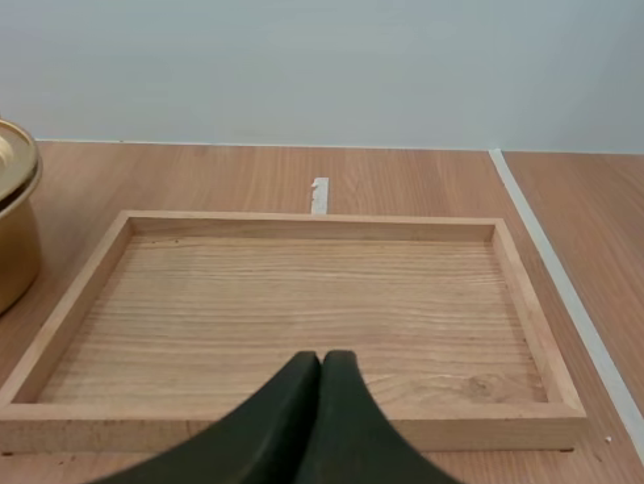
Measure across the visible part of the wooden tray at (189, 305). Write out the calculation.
Actual size ≈ 26.0 cm
Edge pixels: (39, 332), (549, 329)
Size in pixels = √((549 − 39)² + (332 − 329)²) = 510 px
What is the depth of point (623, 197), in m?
0.44
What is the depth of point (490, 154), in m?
0.49
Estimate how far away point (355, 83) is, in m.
0.45
